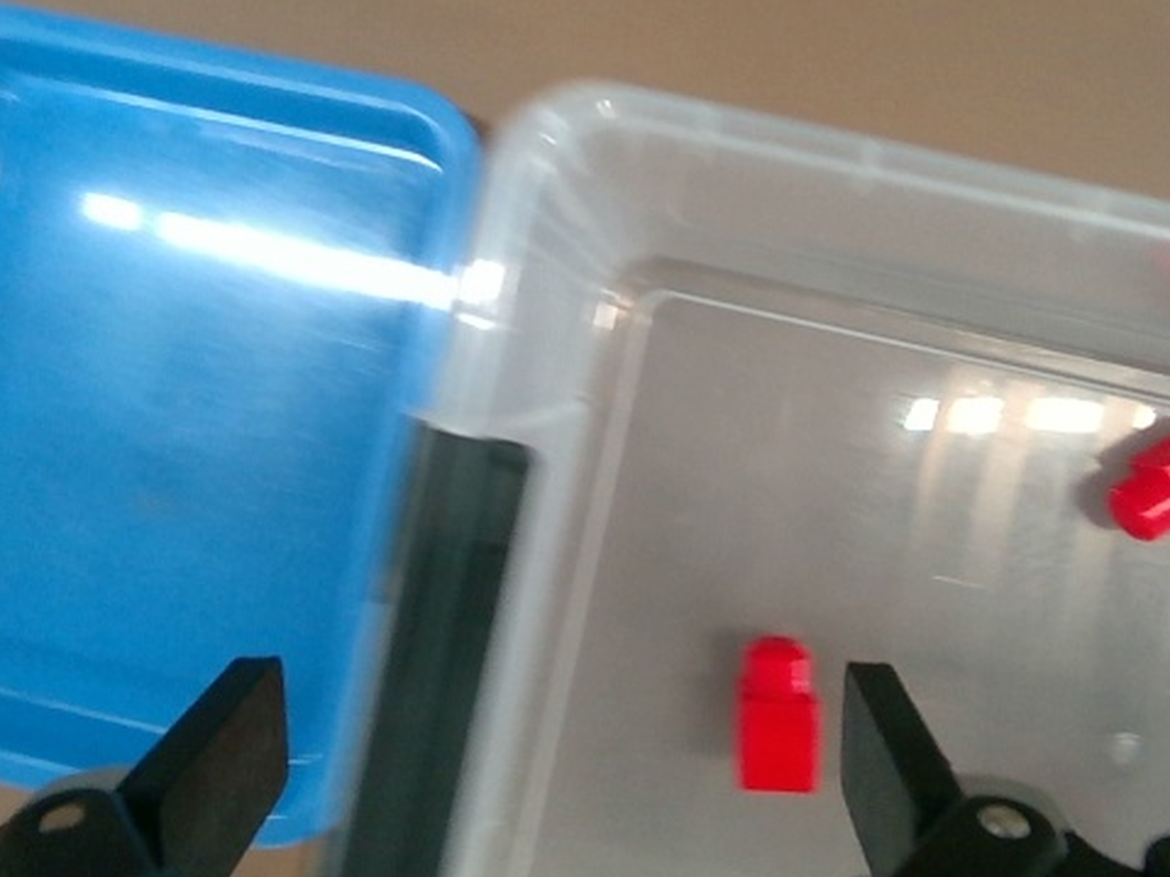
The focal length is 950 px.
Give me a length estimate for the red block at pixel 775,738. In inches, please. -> 2.4 inches
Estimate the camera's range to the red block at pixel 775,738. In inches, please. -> 15.0 inches
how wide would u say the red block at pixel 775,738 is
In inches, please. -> 1.3 inches
